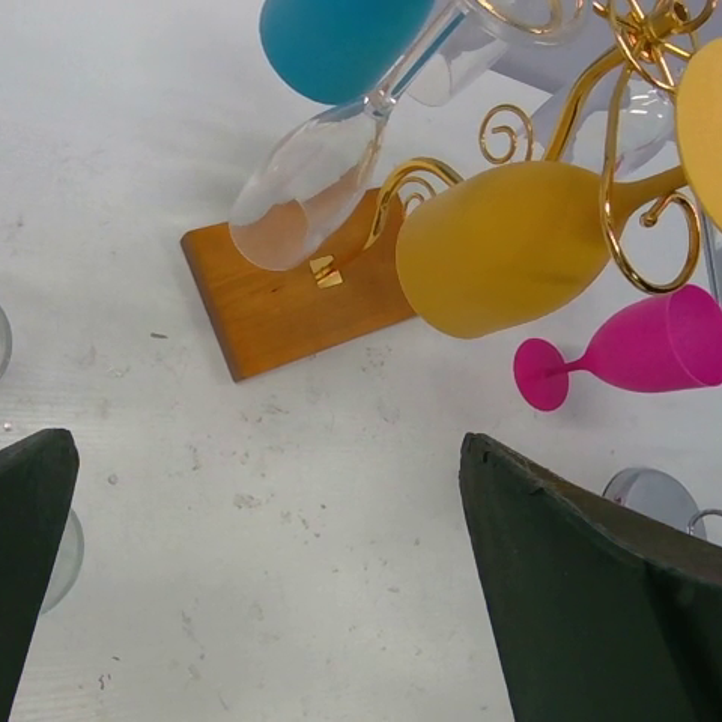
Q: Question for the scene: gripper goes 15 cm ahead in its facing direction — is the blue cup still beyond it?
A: yes
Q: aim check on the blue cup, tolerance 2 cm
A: no
